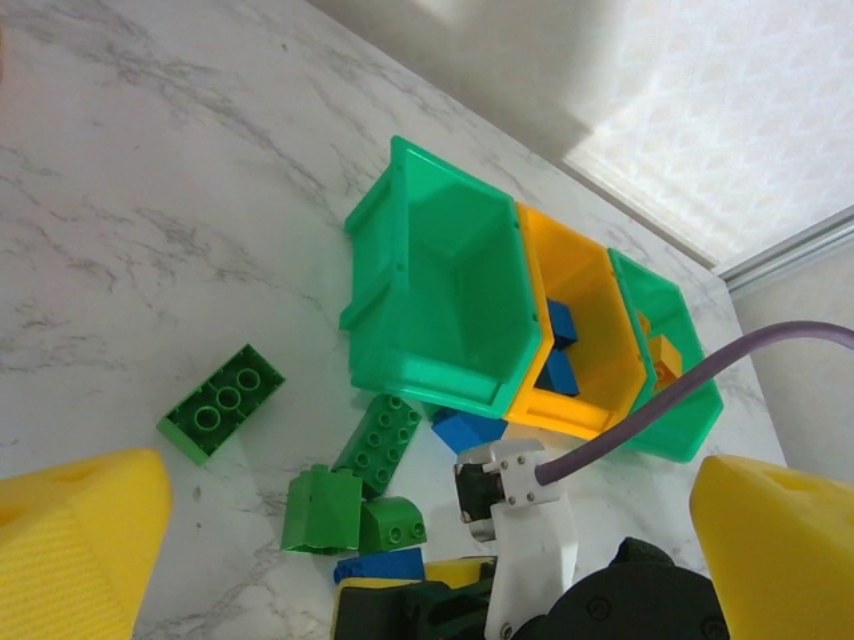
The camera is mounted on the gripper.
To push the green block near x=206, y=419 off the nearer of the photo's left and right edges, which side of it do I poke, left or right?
Right

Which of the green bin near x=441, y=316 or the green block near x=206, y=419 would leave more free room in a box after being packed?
The green block

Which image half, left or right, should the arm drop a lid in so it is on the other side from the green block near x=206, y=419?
Right

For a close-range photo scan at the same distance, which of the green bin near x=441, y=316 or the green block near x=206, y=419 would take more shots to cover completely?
The green bin

